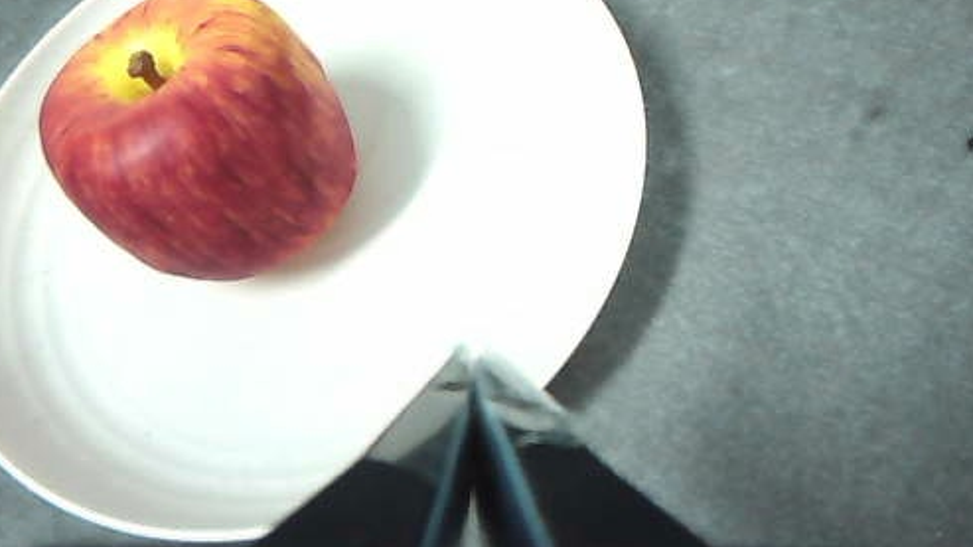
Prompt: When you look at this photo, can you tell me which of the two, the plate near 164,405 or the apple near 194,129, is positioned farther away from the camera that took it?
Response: The plate.

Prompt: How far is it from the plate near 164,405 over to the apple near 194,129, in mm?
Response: Just about 79 millimeters.

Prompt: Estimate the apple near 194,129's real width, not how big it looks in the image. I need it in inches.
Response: Close to 2.6 inches.

